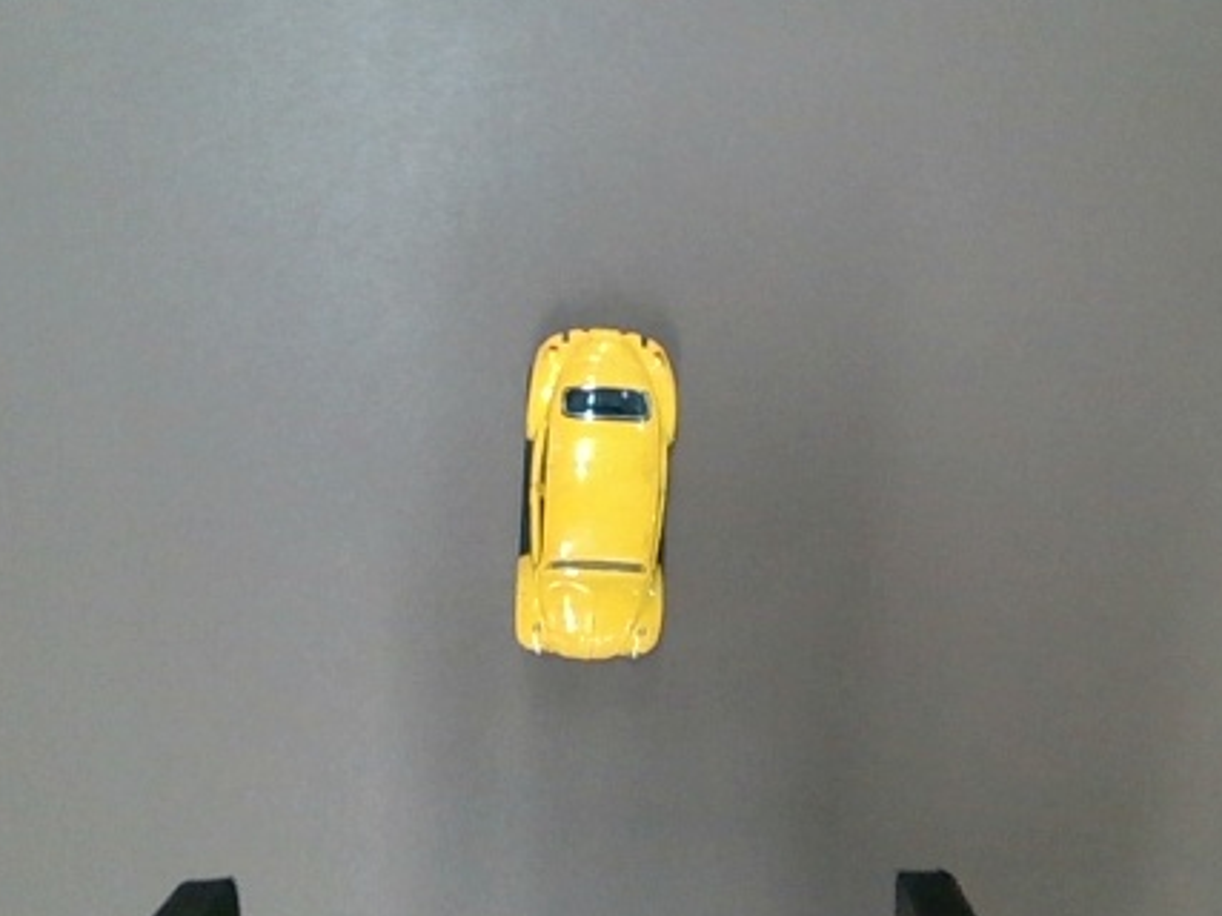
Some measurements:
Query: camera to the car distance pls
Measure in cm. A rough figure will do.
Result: approx. 34 centimeters
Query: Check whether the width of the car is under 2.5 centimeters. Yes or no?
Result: no
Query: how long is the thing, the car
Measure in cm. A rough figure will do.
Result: approx. 11 centimeters
